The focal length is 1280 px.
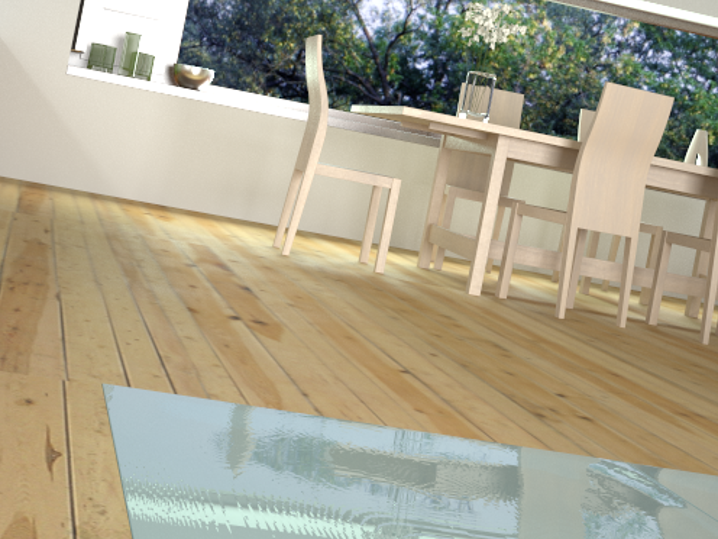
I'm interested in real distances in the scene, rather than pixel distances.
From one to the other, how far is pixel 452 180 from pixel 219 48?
1757 mm

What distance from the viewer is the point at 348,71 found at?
8.01 m

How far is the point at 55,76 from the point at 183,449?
5.41 metres

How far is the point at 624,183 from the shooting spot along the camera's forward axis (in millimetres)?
5605

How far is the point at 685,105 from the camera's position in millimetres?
8591

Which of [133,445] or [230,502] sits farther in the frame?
[133,445]

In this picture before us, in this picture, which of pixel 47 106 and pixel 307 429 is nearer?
pixel 307 429

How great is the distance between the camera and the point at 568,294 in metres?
6.04

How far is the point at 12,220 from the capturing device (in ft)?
16.4

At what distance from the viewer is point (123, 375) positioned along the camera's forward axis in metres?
2.60

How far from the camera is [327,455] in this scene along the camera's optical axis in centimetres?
230

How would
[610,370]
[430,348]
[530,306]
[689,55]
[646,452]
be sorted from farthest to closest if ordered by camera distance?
[689,55]
[530,306]
[610,370]
[430,348]
[646,452]

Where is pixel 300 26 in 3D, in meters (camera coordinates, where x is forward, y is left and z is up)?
(7.90, 0.36, 1.51)

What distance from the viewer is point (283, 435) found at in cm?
238

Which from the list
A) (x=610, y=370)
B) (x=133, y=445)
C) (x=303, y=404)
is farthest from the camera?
(x=610, y=370)

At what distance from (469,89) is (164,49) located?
7.73 ft

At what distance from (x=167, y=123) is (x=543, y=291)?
7.74 feet

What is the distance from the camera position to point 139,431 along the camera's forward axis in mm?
2197

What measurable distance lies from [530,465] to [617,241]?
5163 mm

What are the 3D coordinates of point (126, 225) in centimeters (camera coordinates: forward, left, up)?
(577, 105, 20)

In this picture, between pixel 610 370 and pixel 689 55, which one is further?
pixel 689 55

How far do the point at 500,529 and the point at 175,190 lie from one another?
18.3 ft

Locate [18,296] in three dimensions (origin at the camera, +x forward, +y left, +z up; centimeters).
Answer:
(329, 88, -7)
